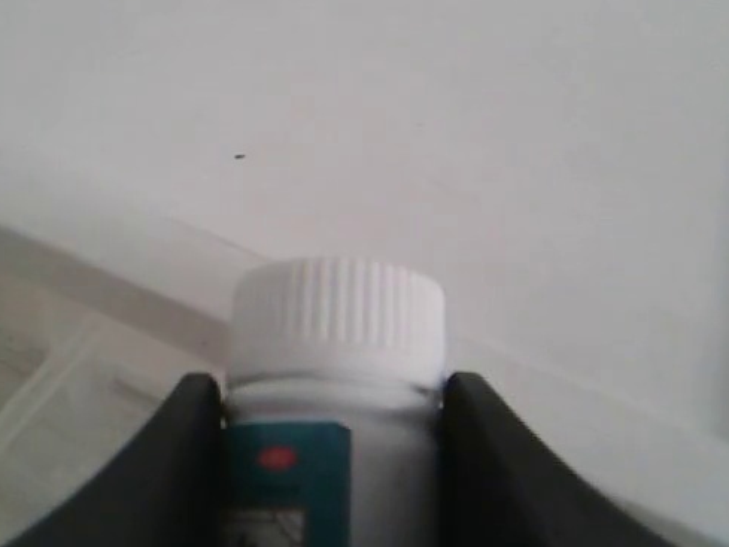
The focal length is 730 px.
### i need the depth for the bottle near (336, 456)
The bottle near (336, 456) appears at a camera distance of 9.7 cm.

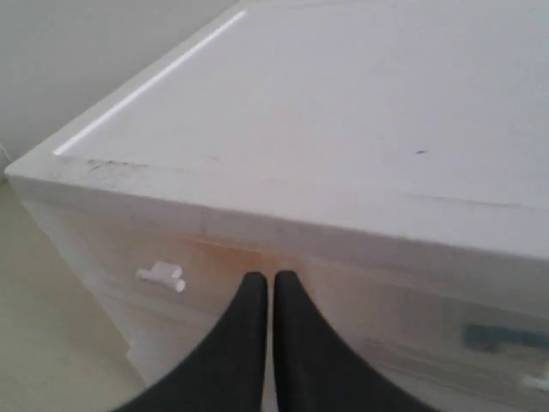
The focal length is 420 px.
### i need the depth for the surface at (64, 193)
The surface at (64, 193) appears at a camera distance of 19.8 cm.

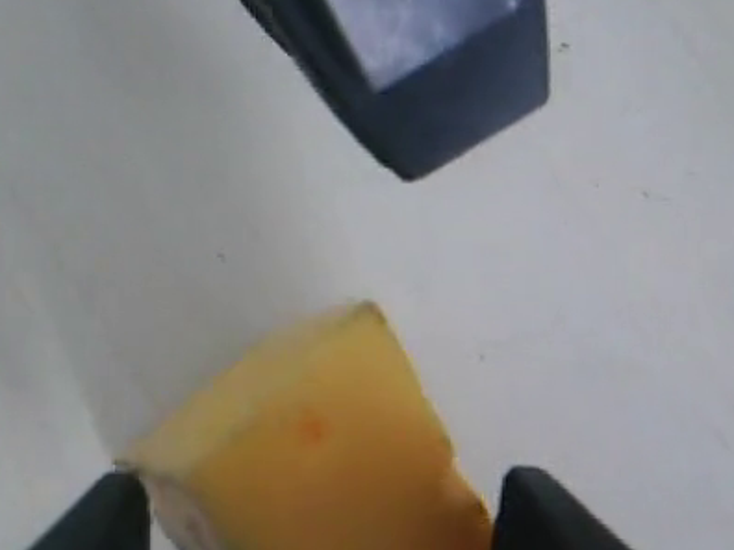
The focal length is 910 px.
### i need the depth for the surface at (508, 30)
The surface at (508, 30) appears at a camera distance of 9.5 cm.

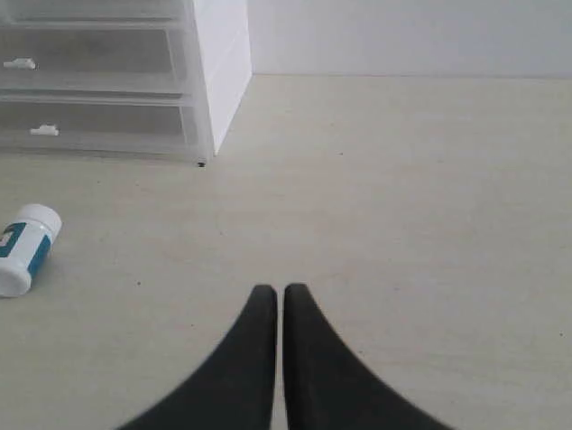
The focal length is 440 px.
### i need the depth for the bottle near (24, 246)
The bottle near (24, 246) appears at a camera distance of 33.9 cm.

